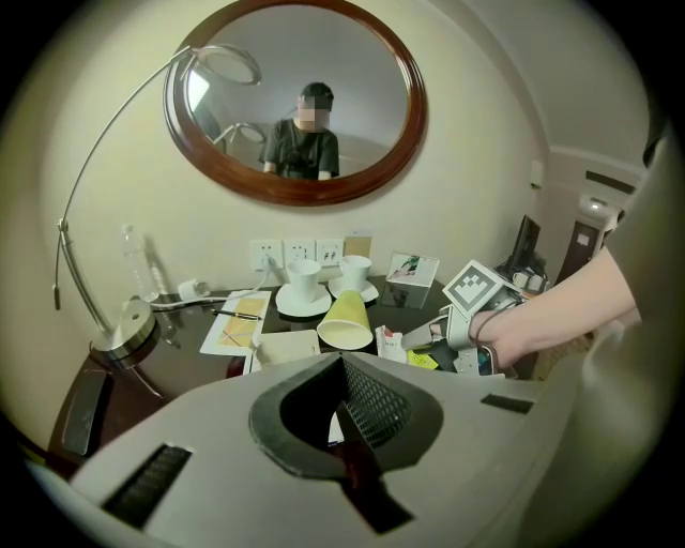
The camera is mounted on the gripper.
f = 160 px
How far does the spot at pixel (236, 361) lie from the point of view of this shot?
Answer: around 23.7 cm
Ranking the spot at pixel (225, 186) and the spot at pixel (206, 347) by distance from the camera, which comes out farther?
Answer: the spot at pixel (225, 186)
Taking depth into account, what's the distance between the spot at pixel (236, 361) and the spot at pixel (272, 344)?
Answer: around 7.4 cm
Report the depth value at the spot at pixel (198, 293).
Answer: around 34.7 cm
